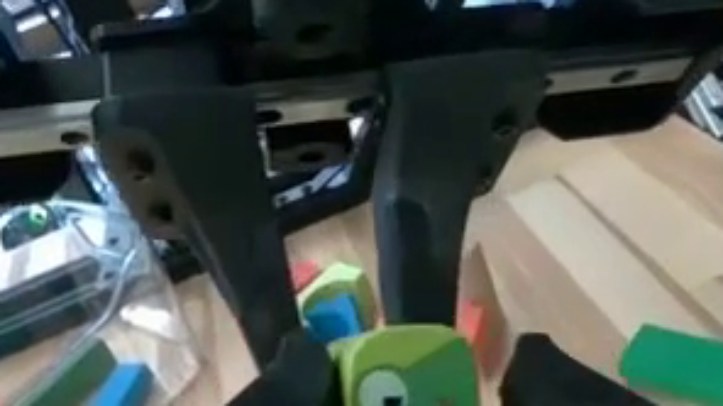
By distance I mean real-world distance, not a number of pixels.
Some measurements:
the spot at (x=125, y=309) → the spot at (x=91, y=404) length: 10 centimetres
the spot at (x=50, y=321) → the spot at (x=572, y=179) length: 40 centimetres
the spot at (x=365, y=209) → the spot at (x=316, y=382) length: 52 centimetres
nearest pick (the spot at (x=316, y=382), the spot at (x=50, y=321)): The spot at (x=316, y=382)
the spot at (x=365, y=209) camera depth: 61 centimetres
